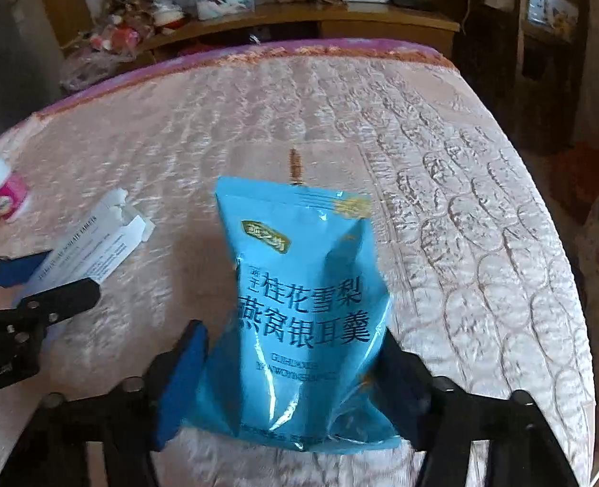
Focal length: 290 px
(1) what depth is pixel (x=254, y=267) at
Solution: 4.3 in
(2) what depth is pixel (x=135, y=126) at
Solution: 11.0 in
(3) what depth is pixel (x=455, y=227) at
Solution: 6.2 in
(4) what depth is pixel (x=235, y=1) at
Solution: 36.8 in
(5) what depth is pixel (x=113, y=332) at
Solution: 5.3 in
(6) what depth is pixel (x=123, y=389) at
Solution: 2.6 in
